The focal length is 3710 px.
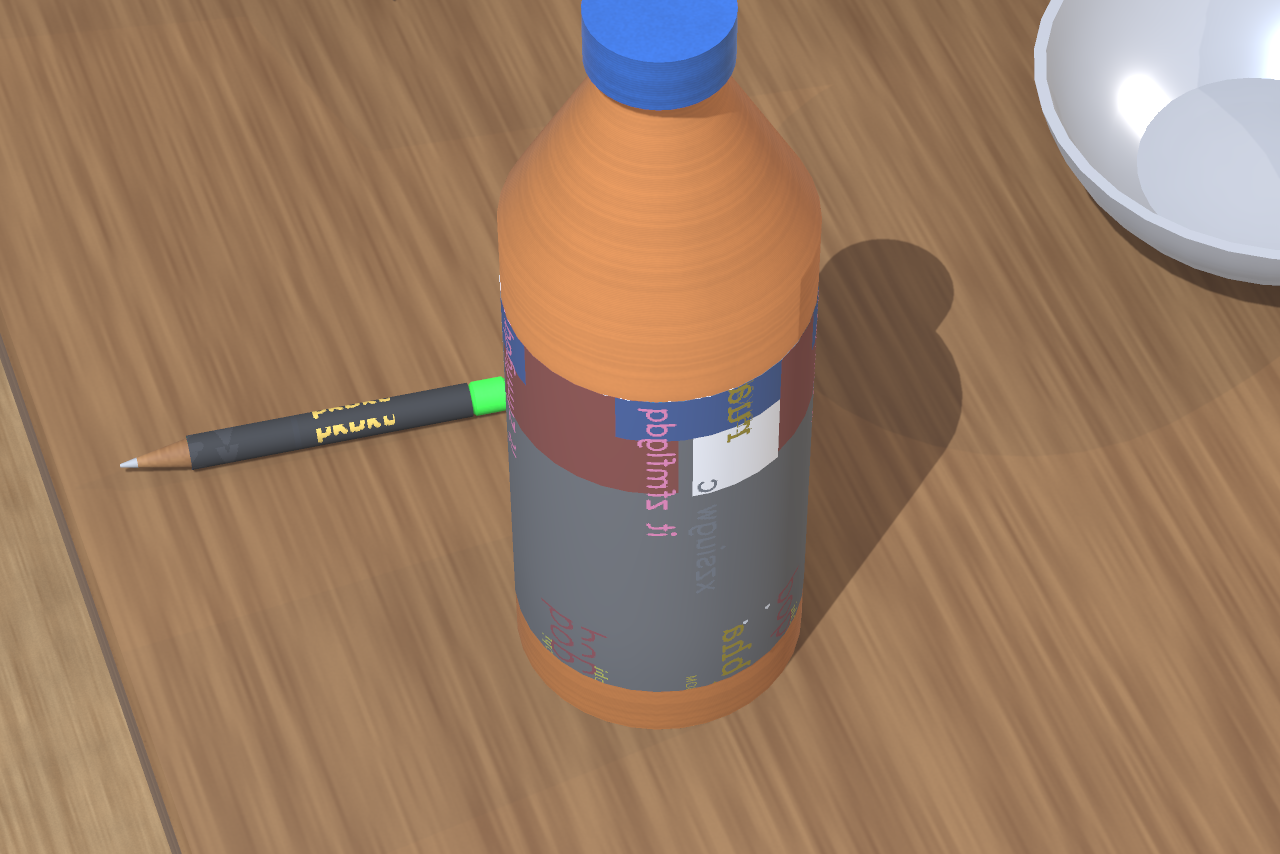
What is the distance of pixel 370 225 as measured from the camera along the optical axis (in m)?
0.939

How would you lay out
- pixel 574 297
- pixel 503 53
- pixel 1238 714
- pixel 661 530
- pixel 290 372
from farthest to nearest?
pixel 503 53
pixel 290 372
pixel 1238 714
pixel 661 530
pixel 574 297

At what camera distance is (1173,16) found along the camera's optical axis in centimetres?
96.0

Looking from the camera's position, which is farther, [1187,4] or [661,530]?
[1187,4]

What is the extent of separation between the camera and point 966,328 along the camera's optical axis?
916 millimetres

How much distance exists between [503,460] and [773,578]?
0.100 m

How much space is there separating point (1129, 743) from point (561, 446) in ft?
0.519

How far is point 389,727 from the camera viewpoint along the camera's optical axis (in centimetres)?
84.2

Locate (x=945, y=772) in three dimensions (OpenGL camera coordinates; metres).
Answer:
(0.069, -0.078, -0.834)

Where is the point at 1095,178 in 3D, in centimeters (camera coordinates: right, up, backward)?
(11.0, 6.0, -89.5)

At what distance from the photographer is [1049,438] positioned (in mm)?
894

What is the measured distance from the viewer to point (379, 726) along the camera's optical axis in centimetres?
84.2

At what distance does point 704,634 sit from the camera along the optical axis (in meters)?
0.815

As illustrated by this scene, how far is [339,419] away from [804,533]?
5.01 inches

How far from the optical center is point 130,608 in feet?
2.833

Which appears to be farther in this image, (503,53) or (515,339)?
(503,53)

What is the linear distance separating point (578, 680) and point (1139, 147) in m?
0.222

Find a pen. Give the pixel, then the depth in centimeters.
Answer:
[328,426], 88.8 centimeters
